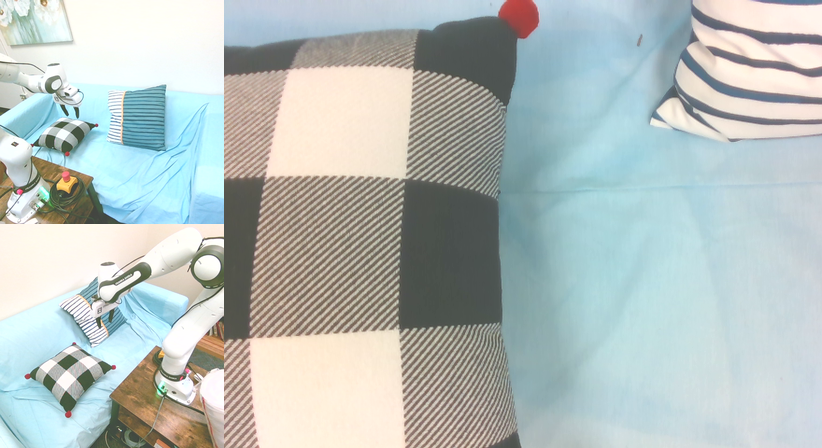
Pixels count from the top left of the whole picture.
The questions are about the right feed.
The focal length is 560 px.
What is the Euclidean distance between pixel (x=274, y=326) and the pillow @ (x=356, y=251)? Answer in a sentence.
The estimated distance from the pillow @ (x=356, y=251) to pixel (x=274, y=326) is 4.0 centimeters.
What is the Euclidean distance between pixel (x=284, y=244) and pixel (x=508, y=320)? Answer in a sentence.
The estimated distance from pixel (x=508, y=320) to pixel (x=284, y=244) is 18.2 centimeters.
What is the Euclidean distance between pixel (x=421, y=270) and pixel (x=344, y=214)? Answer in a sentence.
The estimated distance from pixel (x=344, y=214) to pixel (x=421, y=270) is 3.6 centimeters.
What is the Euclidean distance between pixel (x=301, y=403) and pixel (x=270, y=394)? Answer in a sentence.
The estimated distance from pixel (x=270, y=394) to pixel (x=301, y=403) is 1.2 centimeters.
